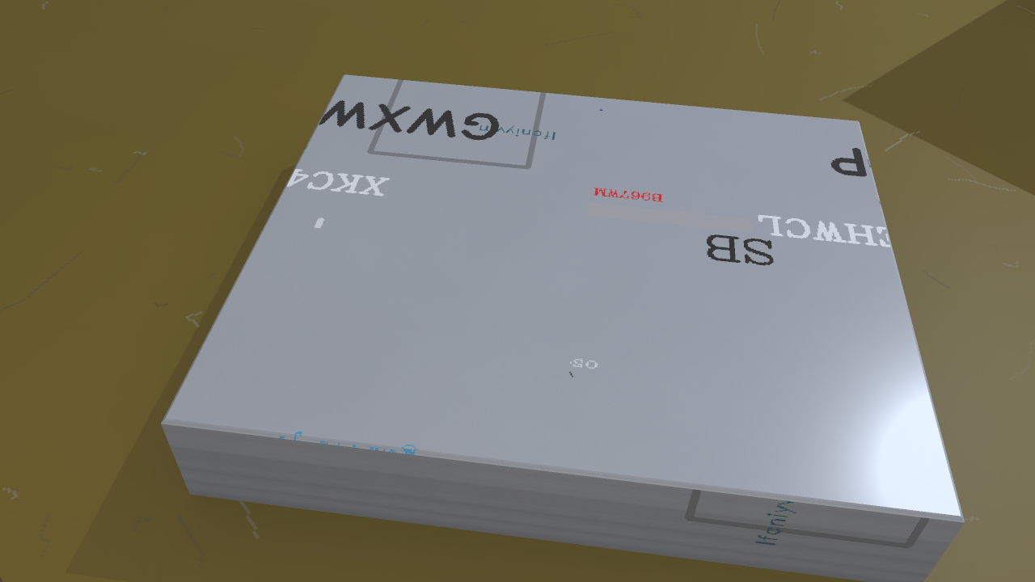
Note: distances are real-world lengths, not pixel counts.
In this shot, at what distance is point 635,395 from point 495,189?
0.07 metres

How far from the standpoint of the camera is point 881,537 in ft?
0.57

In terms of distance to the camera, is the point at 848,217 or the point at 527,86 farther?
the point at 527,86

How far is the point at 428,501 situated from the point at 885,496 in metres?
0.09

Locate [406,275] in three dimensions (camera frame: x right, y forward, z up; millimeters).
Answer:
(-26, 209, 4)

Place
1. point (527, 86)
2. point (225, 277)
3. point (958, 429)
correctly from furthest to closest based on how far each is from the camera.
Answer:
point (527, 86) > point (225, 277) > point (958, 429)

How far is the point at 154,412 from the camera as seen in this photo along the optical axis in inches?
8.34

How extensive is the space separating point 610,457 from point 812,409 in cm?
4.4

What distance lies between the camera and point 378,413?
0.18 meters

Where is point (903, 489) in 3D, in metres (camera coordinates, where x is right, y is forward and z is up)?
(0.074, 0.170, -0.038)

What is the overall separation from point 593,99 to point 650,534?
136mm

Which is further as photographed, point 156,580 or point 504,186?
point 504,186

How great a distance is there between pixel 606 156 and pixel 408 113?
5.9 cm

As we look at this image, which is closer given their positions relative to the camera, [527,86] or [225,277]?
[225,277]

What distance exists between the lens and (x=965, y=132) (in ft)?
1.01

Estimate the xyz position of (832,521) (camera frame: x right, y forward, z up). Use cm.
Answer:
(6.0, 17.1, -4.4)

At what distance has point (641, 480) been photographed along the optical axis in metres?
0.17

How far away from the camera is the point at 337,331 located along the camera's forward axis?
0.643 feet

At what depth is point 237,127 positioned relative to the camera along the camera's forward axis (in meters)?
0.30

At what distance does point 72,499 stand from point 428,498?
0.261 feet

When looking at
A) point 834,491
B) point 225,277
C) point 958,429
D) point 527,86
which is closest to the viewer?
point 834,491

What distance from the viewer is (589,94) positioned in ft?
1.04

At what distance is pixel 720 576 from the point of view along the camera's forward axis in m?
0.18
